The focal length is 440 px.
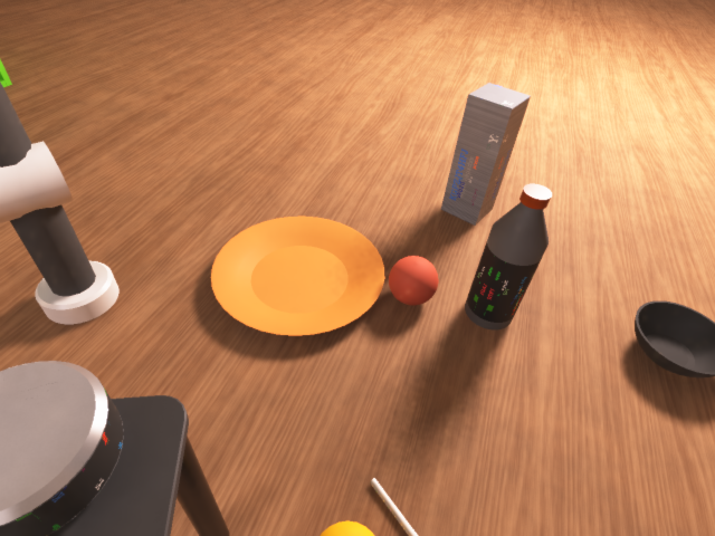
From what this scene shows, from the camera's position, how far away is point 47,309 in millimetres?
521

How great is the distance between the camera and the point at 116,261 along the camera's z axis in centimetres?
62.5

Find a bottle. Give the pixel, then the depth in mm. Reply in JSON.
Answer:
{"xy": [509, 260], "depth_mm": 498}

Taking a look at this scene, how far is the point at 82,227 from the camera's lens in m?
0.675

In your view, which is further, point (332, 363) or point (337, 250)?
point (337, 250)

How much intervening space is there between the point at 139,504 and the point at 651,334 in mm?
624

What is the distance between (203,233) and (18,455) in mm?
510

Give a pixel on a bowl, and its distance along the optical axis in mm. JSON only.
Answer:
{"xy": [677, 338], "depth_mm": 581}

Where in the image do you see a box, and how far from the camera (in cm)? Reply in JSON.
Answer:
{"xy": [483, 151], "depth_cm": 66.3}

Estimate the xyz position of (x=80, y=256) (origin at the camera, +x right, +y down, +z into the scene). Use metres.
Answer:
(-0.327, -0.014, 0.516)

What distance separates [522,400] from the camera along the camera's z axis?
50.4 cm

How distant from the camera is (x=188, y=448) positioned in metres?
0.260

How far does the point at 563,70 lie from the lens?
4.482ft

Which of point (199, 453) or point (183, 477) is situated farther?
point (199, 453)

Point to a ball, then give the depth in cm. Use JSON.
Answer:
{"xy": [413, 280], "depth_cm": 55.5}

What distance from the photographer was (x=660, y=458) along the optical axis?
1.521 ft

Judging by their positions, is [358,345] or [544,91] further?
[544,91]

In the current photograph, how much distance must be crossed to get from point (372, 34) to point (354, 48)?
0.601 feet

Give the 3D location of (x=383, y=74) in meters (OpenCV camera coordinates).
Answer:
(0.075, -0.553, 1.242)

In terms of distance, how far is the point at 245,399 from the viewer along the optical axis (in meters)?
0.482

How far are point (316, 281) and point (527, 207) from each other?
0.295m
